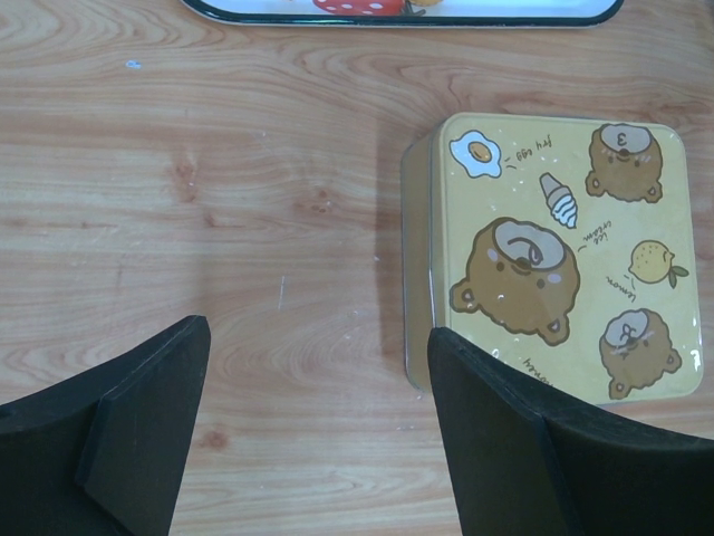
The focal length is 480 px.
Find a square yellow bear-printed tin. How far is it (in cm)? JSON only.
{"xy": [548, 242], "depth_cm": 29.9}
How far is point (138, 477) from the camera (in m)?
0.096
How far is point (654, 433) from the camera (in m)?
0.070
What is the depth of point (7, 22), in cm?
29.2
